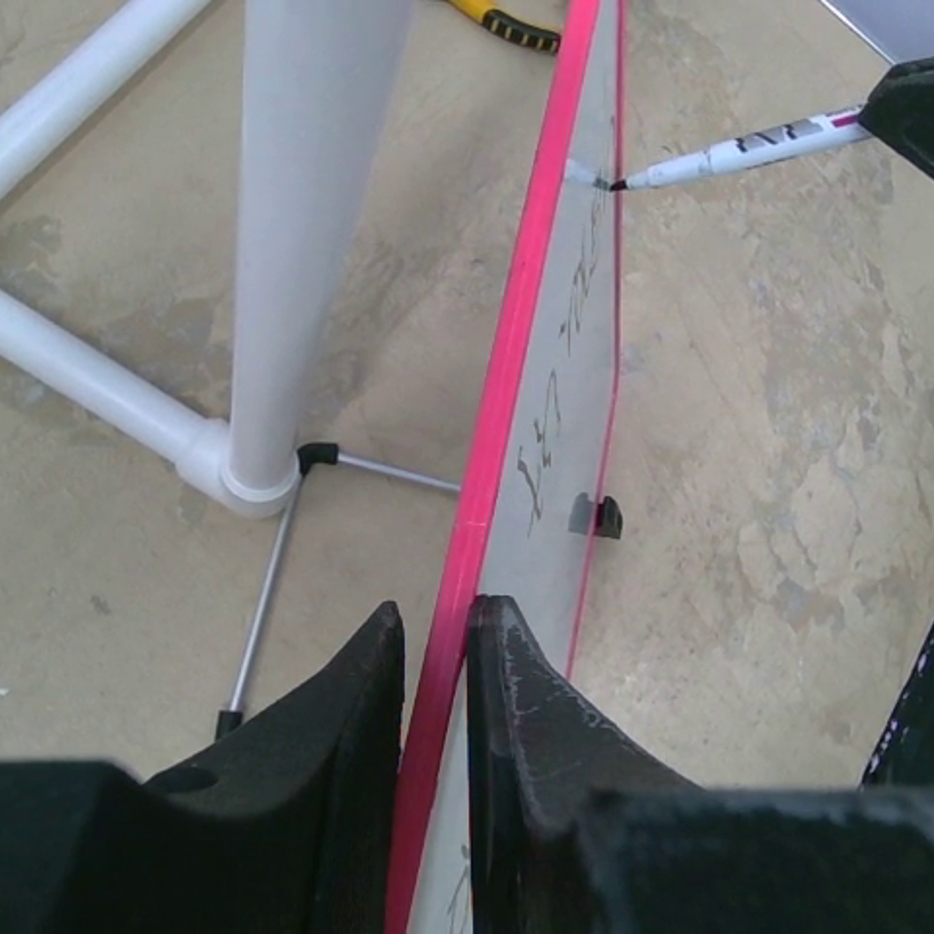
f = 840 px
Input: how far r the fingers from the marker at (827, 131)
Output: 18.3 centimeters
